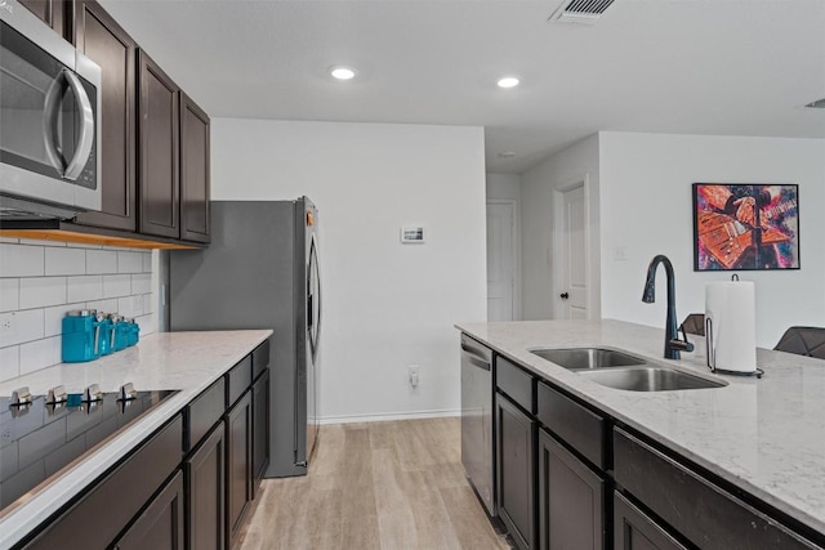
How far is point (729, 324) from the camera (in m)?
1.411
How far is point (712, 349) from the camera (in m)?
1.468
